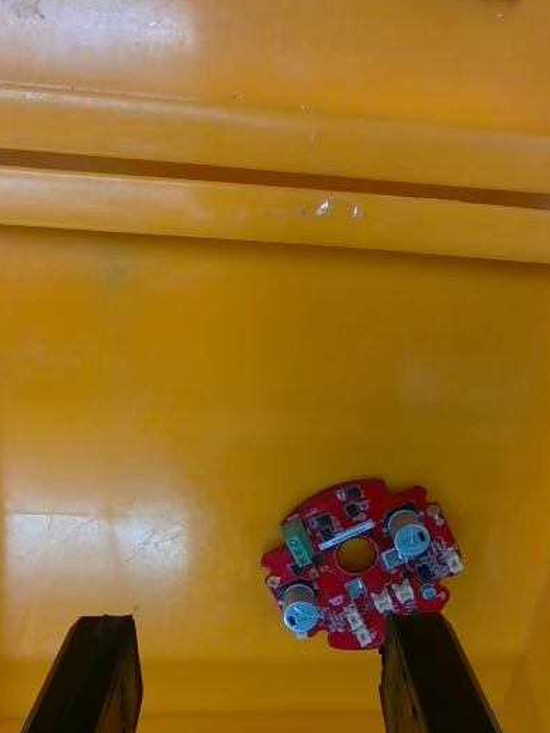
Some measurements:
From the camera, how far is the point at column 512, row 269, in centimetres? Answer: About 22.9 cm.
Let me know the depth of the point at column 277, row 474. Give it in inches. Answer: About 10.0 in.
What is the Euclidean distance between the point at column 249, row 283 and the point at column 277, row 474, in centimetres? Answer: About 9.0 cm.
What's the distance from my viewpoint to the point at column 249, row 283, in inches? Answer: About 8.7 in.
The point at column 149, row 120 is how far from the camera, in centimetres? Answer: About 14.2 cm.
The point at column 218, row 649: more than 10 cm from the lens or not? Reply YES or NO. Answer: YES.
